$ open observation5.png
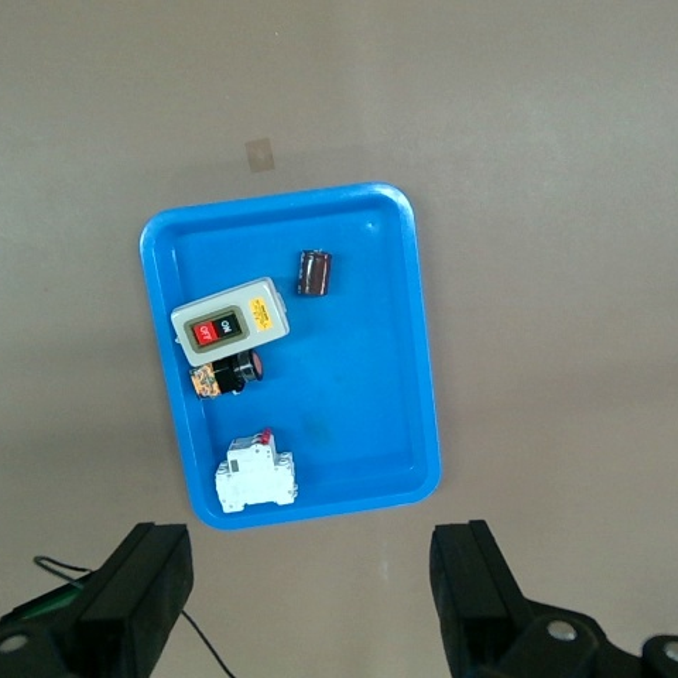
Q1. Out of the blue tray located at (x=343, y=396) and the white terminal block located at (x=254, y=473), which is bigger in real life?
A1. the blue tray

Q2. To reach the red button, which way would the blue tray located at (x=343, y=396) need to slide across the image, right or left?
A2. left

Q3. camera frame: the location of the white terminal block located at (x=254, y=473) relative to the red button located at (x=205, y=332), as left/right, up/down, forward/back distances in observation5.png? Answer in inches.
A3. right by 1.5 inches; down by 5.6 inches; forward by 1.9 inches

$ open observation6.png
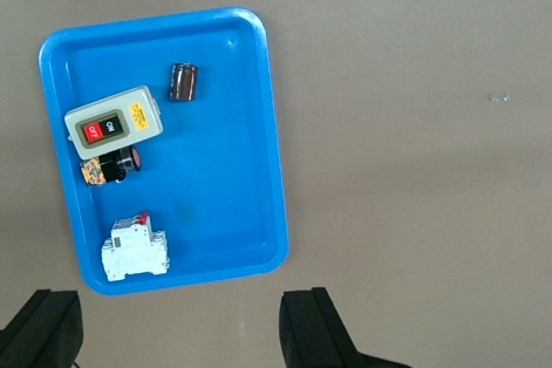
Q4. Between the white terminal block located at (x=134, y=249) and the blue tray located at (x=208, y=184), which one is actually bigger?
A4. the blue tray

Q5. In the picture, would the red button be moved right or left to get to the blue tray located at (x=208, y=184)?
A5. right

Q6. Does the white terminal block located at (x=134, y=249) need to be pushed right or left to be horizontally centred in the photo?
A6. right

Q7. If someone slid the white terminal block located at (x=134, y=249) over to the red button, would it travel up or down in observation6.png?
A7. up

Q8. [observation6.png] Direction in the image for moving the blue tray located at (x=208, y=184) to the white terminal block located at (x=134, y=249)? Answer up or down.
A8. down

